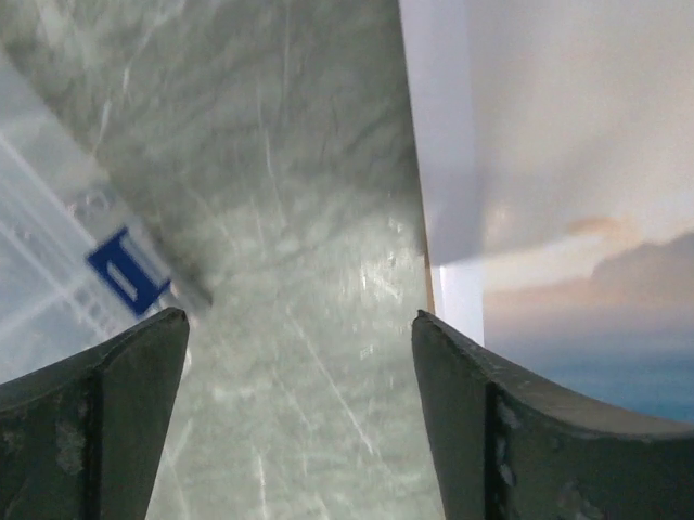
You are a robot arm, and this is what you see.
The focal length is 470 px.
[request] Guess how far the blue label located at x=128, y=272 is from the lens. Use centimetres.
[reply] 15.0 cm
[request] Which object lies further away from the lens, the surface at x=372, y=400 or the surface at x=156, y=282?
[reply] The surface at x=372, y=400
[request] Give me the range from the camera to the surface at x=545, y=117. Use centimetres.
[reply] 14.4 cm
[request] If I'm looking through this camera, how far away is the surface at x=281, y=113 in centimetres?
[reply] 15.4 cm
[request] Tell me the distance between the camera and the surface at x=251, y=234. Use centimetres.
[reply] 17.8 cm
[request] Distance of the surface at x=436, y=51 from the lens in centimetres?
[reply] 13.9 cm
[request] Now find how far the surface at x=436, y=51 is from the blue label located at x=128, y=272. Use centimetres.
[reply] 11.9 cm
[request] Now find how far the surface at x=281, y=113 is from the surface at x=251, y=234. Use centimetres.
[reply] 4.8 cm
